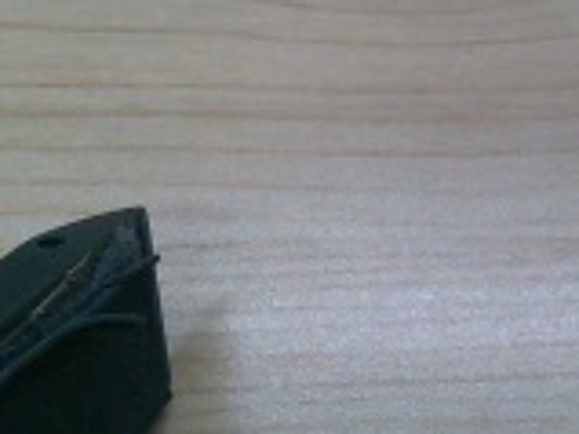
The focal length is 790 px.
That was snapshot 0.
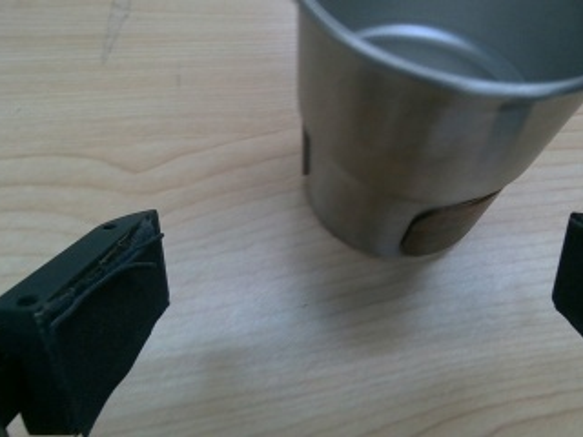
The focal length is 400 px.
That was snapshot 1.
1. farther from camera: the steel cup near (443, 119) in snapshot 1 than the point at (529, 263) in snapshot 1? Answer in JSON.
{"value": false}
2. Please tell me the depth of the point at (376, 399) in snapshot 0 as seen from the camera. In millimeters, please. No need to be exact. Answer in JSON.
{"value_mm": 97}
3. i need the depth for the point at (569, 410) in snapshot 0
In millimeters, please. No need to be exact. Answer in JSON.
{"value_mm": 91}
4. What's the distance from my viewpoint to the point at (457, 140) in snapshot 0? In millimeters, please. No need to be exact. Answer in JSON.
{"value_mm": 110}
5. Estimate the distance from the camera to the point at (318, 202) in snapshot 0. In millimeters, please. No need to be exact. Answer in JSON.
{"value_mm": 110}
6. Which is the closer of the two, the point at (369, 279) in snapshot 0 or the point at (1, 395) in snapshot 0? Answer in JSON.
{"value": "point at (1, 395) in snapshot 0"}
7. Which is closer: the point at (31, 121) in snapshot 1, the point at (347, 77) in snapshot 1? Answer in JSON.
{"value": "point at (347, 77) in snapshot 1"}
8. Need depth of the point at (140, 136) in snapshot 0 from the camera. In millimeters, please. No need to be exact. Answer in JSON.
{"value_mm": 121}
